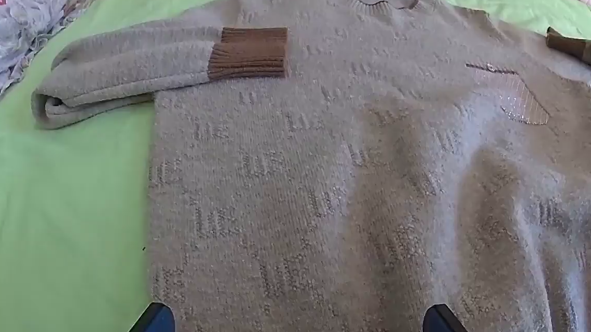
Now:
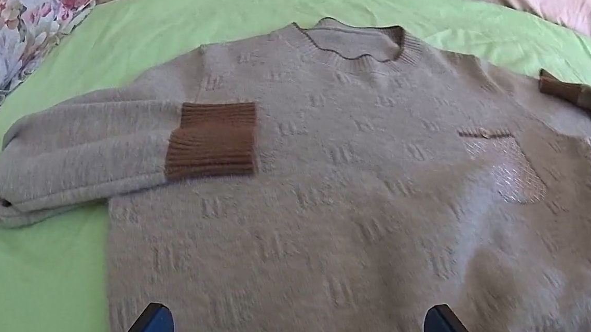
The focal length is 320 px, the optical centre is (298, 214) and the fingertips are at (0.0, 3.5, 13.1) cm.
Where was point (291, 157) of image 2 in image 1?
[317, 67]
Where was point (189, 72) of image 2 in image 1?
[226, 11]
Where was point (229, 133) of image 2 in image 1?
[264, 46]
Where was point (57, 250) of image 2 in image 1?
[104, 137]
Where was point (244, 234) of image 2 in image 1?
[276, 114]
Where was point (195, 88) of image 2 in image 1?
[233, 21]
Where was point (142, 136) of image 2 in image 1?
[190, 43]
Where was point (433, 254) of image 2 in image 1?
[439, 133]
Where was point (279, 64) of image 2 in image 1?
[307, 5]
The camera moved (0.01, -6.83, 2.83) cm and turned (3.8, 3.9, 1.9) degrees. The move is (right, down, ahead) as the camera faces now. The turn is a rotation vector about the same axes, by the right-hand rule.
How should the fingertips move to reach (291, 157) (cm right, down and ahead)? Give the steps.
Same point in image 1: (317, 67)
Lens distortion: too large to triangulate
Estimated depth ≈ 23.7 cm
Right of the camera = (x - centre x) · depth / focal length = (291 - 298) · 23.7 / 320 = -0.5 cm
Down from the camera = (y - centre y) · depth / focal length = (157 - 214) · 23.7 / 320 = -4.2 cm
From the fingertips = (right, down, depth) - fingertips = (-0.5, -4.2, 23.7) - (0.0, 3.5, 13.1) = (-0.5, -7.7, 10.6) cm
Between the fingers? no
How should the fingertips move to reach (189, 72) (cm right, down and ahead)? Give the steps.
Same point in image 1: (226, 11)
Lens distortion: too large to triangulate
Estimated depth ≈ 29.2 cm
Right of the camera ≈ -11.3 cm
Down from the camera ≈ -14.6 cm
From the fingertips = (right, down, depth) - fingertips = (-11.3, -14.6, 29.2) - (0.0, 3.5, 13.1) = (-11.3, -18.1, 16.1) cm
Between the fingers? no
